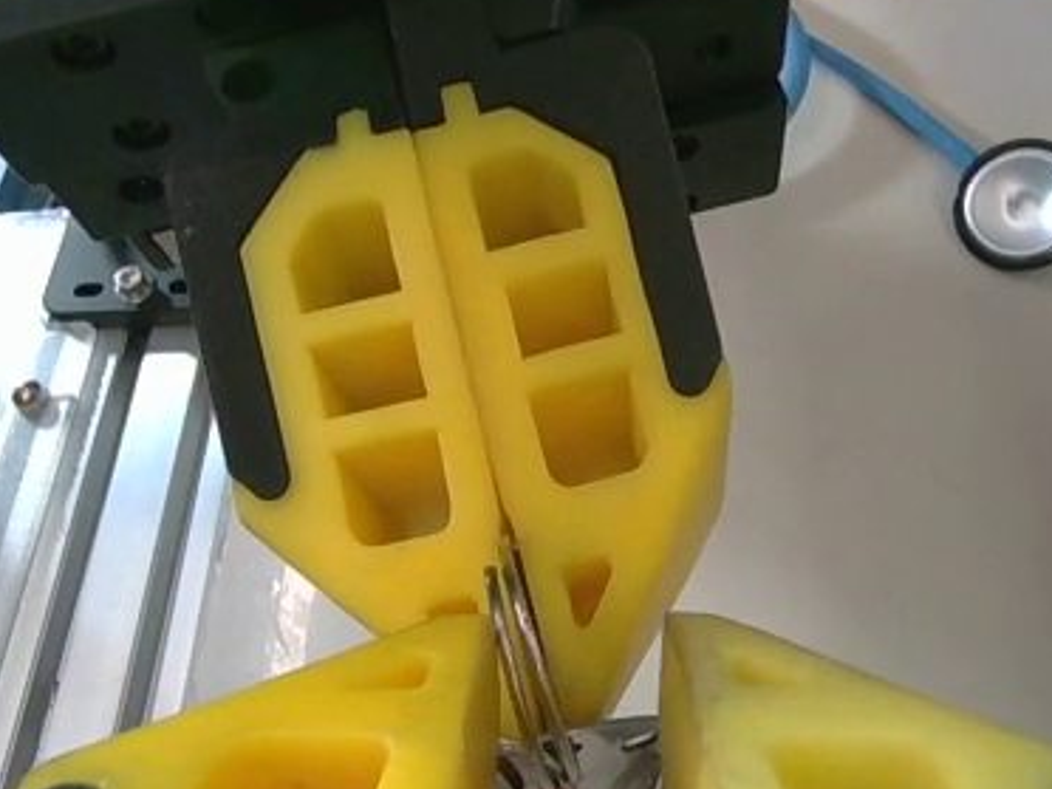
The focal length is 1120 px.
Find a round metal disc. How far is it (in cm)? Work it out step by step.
Location: (1027, 202)
Endpoints: (1025, 139), (1025, 267)
Apparent size = 267 - 139 = 128 px
Real size ~ 4.4 cm
Distance = focal length * real size / apparent size = 1120 * 4.4 / 128 = 38.5 cm
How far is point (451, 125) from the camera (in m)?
0.115
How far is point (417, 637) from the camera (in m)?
0.085
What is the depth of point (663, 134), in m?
0.114
